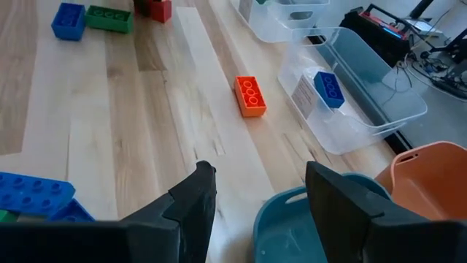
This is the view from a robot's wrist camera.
For the fingertips to meet the teal bin located at column 306, row 226, what sideways, vertical and forward/back shift is required? Answer: Right 6.8 centimetres; down 13.9 centimetres; forward 12.1 centimetres.
